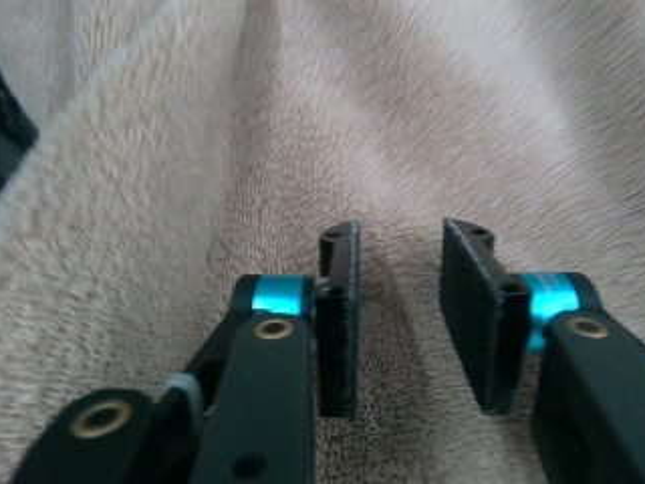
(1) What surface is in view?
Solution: Soft, fuzzy beige fabric with folds
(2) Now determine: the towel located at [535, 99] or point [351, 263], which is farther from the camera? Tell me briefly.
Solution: Probably the towel located at [535, 99].
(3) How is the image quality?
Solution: Somewhat blurry and low resolution
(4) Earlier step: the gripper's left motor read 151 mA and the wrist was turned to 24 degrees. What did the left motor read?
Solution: 151 mA
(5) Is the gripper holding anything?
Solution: No, its jaws are open with nothing between them.
